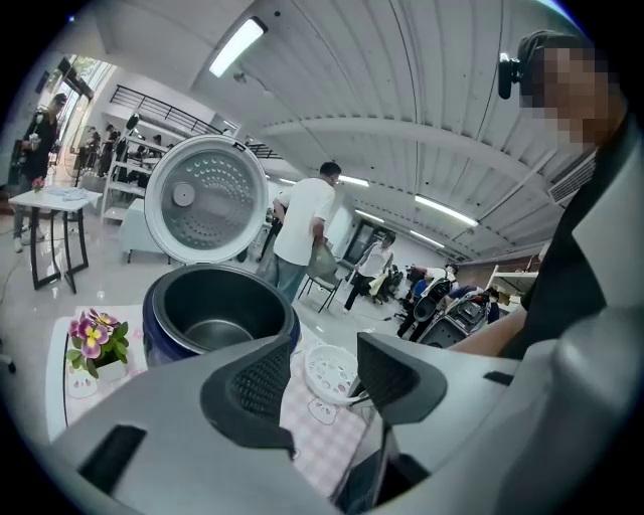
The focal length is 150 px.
does the pot at (216, 332) sit closer to the lens than the spot at (338, 295) does
Return JSON.
=> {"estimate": true}
What is the depth value of the spot at (394, 206)? In feet, please. No need to be exact. Return JSON.
=> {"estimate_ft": 14}
Which is nearer in depth, the spot at (373, 233) or the spot at (256, 304)? Return JSON.
=> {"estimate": "spot at (256, 304)"}
What's the camera's distance to the spot at (421, 148)? In feet, please. No need to be exact. Return JSON.
=> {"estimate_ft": 5}
The spot at (419, 198) — depth? In feet, please. No need to be exact. Return JSON.
=> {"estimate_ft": 8}
